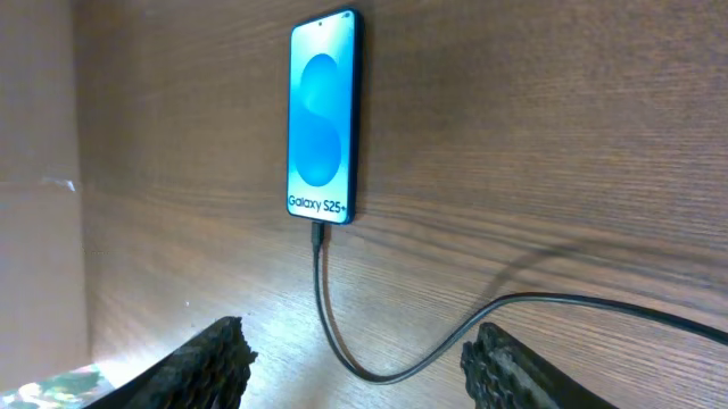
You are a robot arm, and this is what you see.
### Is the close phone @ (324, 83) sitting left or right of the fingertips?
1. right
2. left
2

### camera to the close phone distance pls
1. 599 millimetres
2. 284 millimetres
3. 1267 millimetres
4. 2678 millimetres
2

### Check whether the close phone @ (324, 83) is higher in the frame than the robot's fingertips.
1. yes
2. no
1

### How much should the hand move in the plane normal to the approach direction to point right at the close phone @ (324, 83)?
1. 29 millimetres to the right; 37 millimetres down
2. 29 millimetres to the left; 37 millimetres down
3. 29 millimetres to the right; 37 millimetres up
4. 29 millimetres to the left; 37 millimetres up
4

